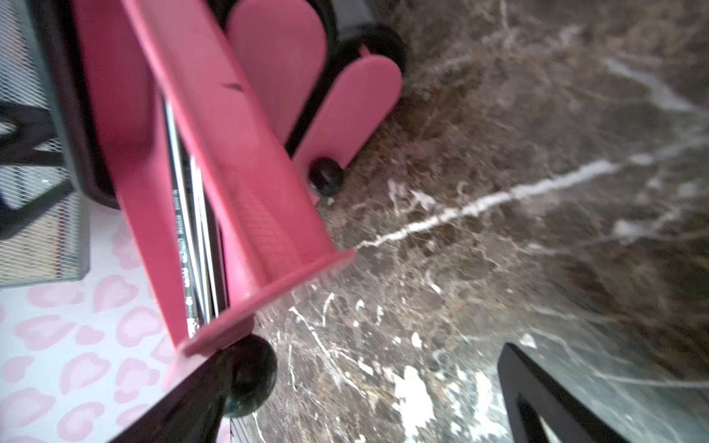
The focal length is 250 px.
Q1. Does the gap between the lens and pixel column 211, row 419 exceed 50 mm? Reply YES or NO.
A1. YES

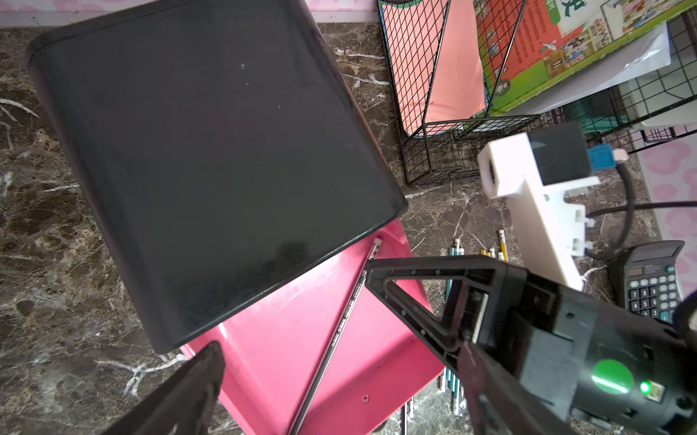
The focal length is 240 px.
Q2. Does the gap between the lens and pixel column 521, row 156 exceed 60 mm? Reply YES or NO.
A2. YES

